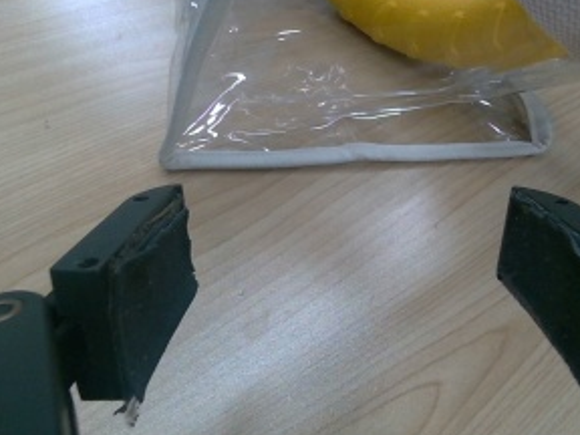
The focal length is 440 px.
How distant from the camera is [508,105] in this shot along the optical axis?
0.253 metres

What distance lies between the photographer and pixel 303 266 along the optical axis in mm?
191

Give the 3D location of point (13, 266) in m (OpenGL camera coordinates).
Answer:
(-0.114, -0.020, -0.187)

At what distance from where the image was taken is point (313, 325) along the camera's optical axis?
0.176 m

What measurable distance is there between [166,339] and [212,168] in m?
0.133

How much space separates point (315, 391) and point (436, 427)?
0.046 metres

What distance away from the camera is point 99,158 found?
0.221 m

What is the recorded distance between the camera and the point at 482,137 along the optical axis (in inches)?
9.35

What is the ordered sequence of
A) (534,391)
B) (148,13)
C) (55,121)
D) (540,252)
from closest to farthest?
(540,252), (534,391), (55,121), (148,13)

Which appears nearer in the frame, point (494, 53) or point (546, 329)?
point (546, 329)

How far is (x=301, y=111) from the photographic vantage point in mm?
242

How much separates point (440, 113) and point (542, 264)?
175mm

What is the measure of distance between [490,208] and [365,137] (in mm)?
74

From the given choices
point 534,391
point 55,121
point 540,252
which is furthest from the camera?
point 55,121

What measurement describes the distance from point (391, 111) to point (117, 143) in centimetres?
14.8

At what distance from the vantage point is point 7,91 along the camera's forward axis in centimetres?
24.4

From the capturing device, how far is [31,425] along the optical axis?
5.1 cm

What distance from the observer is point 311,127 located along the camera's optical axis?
23.6 cm

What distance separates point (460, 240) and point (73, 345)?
0.172 m

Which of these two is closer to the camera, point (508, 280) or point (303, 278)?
point (508, 280)

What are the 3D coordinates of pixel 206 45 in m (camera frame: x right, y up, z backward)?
(-0.032, 0.066, -0.170)

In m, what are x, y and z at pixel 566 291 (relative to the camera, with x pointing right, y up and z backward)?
(0.054, -0.014, -0.081)
